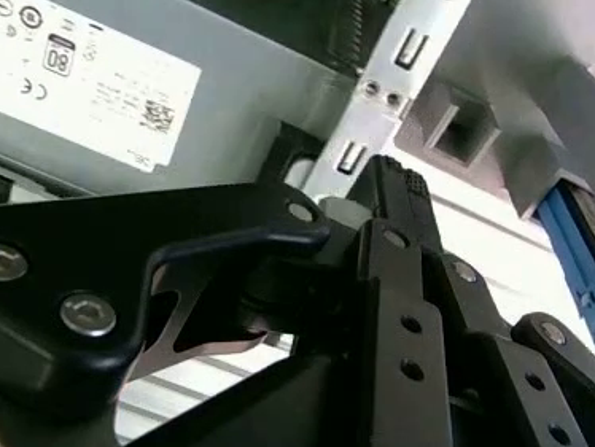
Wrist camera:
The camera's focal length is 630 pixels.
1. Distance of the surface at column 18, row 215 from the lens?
8.6 centimetres
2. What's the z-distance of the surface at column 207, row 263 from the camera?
9.9 centimetres
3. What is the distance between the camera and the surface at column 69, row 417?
7.5 centimetres
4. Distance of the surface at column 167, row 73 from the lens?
20.1 centimetres
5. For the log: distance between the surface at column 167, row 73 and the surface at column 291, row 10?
5.9 centimetres
